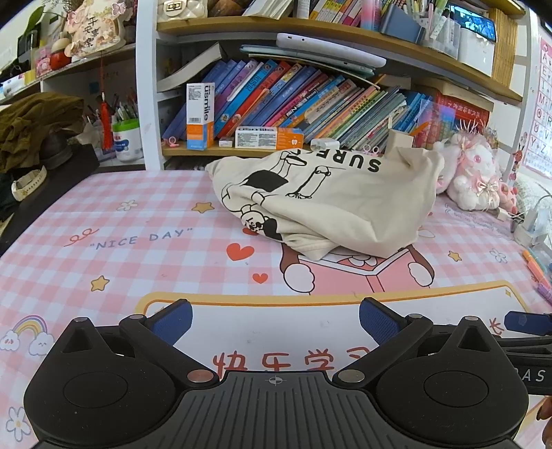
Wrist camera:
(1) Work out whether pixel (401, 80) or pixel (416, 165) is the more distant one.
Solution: Pixel (401, 80)
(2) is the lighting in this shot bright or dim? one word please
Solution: bright
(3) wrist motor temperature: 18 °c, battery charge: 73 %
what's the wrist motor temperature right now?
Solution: 18 °c
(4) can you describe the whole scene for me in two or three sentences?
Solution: a black gripper is in front of a desk with a pink and white checked cover decorated with cartoon drawings, and a crumpled cream cloth with black markings lies on it. behind the cloth there's a row of leaning books and a shelf with more books and stationery. plush toys sit on the right and at the top left, and some dark clothing is piled on the left.
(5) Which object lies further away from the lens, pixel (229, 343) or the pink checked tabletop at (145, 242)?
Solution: The pink checked tabletop at (145, 242)
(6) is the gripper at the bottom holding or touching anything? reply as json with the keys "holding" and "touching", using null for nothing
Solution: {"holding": null, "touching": null}
